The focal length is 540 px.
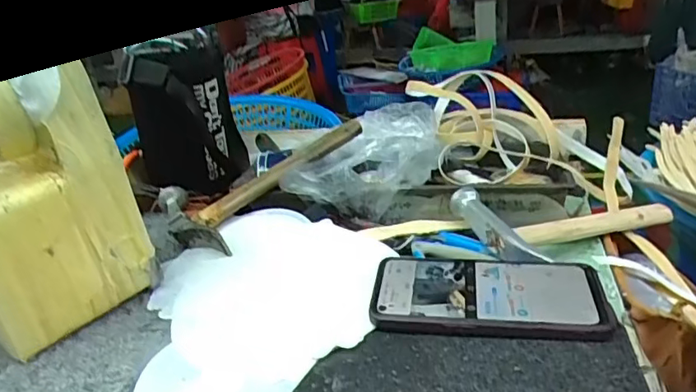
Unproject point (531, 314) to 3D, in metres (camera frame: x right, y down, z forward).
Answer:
(0.126, 0.081, 0.372)

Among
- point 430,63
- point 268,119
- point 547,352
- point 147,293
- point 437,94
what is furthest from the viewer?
point 430,63

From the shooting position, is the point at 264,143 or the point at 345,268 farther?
the point at 264,143

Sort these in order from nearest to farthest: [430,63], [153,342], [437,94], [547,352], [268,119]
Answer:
[547,352] → [153,342] → [437,94] → [268,119] → [430,63]

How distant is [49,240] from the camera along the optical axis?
1.256 feet

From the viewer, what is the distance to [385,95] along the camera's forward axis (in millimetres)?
2726

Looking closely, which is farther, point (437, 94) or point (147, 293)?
point (437, 94)

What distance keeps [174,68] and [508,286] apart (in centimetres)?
41.1

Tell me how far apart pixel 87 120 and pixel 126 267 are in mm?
120

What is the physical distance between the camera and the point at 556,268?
41.1 centimetres

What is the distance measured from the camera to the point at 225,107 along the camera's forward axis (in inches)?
26.40

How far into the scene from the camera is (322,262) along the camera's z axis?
493 mm

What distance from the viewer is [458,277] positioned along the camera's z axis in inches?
16.33

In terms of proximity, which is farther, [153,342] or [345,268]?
[345,268]

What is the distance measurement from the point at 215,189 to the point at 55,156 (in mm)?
281

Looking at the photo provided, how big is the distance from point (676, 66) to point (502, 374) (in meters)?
2.371

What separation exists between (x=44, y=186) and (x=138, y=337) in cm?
12.9

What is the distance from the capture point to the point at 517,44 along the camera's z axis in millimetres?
2659

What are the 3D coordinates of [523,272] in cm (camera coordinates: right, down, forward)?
(13.6, 5.9, 41.8)

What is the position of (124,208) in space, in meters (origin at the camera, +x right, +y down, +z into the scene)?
(-0.175, 0.010, 0.423)

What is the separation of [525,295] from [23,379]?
358mm

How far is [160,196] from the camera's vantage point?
585 millimetres

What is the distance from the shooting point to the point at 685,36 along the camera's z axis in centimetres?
233.0
